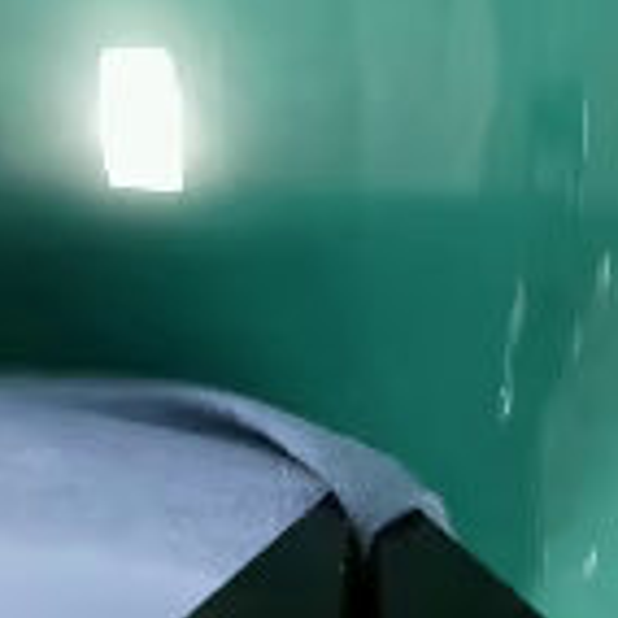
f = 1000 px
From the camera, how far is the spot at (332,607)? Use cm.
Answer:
12 cm
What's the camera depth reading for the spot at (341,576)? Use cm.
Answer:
13 cm
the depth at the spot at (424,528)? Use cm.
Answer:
15 cm
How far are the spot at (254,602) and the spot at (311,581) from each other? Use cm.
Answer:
1 cm
